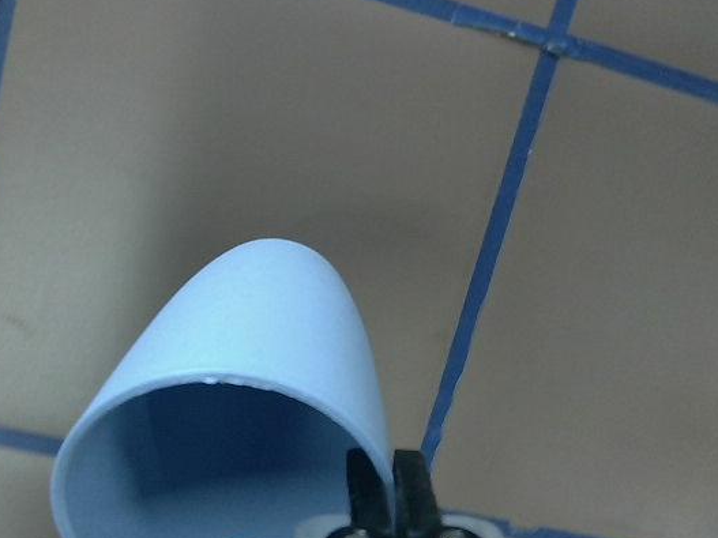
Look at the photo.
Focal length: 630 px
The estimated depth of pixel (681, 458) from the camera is 34.8 centimetres.
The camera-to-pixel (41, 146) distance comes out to 27.3 centimetres.
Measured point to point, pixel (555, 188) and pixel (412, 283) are 8.5 centimetres apart.
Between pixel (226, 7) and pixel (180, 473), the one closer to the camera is pixel (180, 473).
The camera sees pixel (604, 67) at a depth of 30.7 centimetres.
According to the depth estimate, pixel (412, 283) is 30.9 centimetres from the camera.
